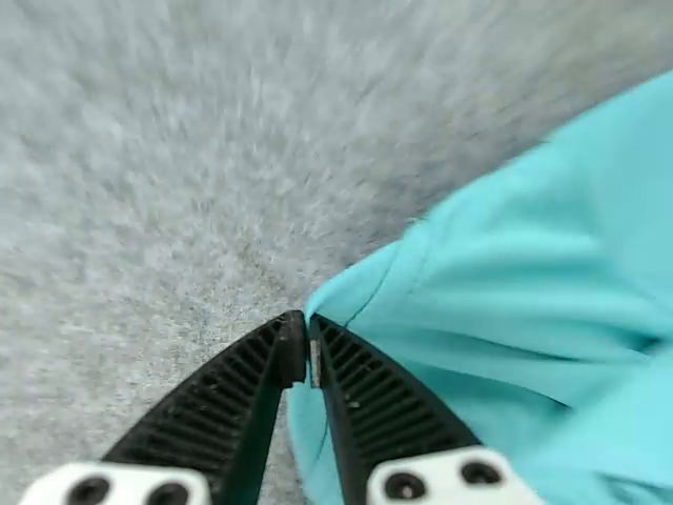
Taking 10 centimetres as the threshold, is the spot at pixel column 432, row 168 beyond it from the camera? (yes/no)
yes

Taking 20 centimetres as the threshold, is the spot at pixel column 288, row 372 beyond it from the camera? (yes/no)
no

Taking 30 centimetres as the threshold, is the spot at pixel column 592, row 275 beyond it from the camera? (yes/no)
no

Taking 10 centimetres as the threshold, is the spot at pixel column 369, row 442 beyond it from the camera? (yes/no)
no

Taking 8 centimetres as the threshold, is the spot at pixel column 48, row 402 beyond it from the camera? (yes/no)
yes

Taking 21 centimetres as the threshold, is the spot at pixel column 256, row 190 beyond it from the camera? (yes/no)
no

